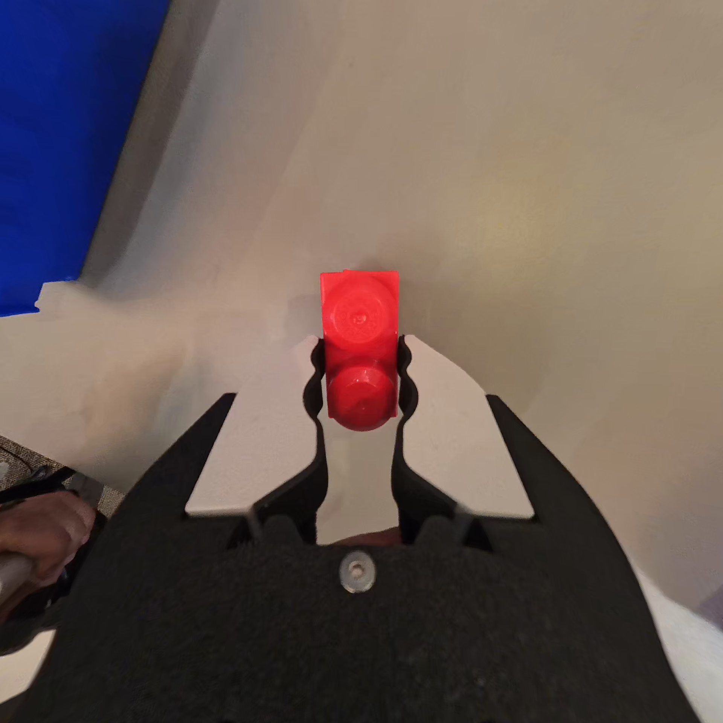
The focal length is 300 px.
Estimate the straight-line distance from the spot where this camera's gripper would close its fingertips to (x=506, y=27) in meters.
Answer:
0.196

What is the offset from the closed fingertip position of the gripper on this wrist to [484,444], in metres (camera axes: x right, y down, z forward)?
(0.032, 0.030, -0.067)

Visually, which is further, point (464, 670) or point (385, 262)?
point (385, 262)

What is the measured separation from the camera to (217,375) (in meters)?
0.225

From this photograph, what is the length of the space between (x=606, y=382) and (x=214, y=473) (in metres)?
0.253

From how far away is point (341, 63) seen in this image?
0.577ft

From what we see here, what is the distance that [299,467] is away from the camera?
71 millimetres

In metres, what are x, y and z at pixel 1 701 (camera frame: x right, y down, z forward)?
(-0.167, 0.158, 0.141)

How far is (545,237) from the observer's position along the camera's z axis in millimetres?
194

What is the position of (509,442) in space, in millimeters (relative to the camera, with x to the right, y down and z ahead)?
(38, 21, 77)

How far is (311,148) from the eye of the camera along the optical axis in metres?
0.187

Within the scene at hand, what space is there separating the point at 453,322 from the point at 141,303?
220 mm

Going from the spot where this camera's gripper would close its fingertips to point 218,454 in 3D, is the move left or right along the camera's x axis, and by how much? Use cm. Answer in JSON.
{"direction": "left", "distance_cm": 3.4}

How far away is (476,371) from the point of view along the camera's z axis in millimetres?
217

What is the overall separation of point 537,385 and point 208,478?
0.219 meters

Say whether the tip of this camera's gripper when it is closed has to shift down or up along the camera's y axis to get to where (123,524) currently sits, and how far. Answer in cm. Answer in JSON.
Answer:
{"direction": "down", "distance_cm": 4.1}

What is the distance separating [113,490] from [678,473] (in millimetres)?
452

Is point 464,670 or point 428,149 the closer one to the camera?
point 464,670

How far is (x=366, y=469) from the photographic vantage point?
0.784ft

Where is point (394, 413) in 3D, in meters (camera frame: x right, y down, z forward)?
(0.013, 0.021, 0.121)

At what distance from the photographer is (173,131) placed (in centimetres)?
18.8

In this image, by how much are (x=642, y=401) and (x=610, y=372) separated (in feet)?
0.109

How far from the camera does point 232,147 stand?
0.619ft

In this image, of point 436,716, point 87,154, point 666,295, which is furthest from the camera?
point 666,295

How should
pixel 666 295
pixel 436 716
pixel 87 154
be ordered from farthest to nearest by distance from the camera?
1. pixel 666 295
2. pixel 87 154
3. pixel 436 716

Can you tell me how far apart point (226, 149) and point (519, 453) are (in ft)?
0.749
